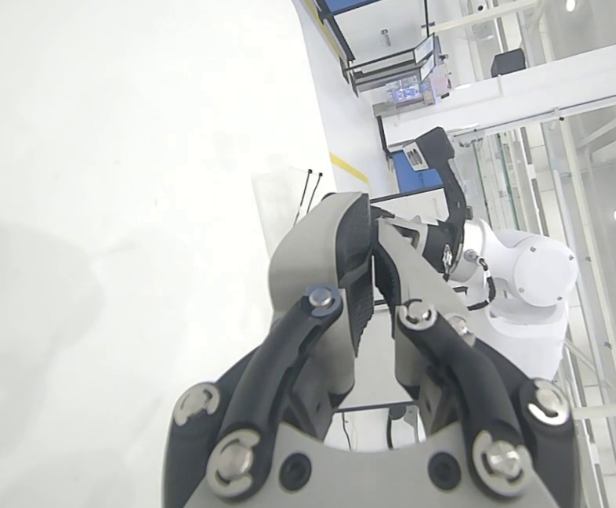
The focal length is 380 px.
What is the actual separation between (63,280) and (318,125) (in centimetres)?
47.7

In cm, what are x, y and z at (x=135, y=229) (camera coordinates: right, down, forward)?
(-10.1, -1.6, 23.1)

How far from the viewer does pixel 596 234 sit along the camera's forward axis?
4.067 meters

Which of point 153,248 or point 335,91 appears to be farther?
point 335,91

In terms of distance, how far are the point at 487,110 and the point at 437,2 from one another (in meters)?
2.105

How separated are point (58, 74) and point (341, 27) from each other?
3.296 m

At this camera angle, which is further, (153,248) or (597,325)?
(597,325)

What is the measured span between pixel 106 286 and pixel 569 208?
538.0 centimetres

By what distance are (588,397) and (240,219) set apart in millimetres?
6005

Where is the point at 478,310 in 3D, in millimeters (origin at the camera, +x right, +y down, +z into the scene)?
(189, 63, 373)

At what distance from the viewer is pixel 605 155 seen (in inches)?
143.78

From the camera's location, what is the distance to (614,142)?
11.406 ft

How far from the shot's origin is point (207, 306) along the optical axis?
0.911 ft

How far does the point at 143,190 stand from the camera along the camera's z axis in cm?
24.1

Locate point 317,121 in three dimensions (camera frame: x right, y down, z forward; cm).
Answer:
(1.7, -22.7, 59.1)

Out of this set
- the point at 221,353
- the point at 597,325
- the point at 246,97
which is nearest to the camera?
the point at 221,353

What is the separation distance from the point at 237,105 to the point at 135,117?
0.142m

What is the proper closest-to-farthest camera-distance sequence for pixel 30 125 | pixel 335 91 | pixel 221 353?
1. pixel 30 125
2. pixel 221 353
3. pixel 335 91

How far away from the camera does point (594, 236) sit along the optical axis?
409.7 cm

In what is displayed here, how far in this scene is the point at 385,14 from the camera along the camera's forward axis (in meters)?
2.751

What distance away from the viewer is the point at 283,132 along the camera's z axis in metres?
0.458

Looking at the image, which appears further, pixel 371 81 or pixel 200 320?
pixel 371 81

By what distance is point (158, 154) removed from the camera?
25.7cm
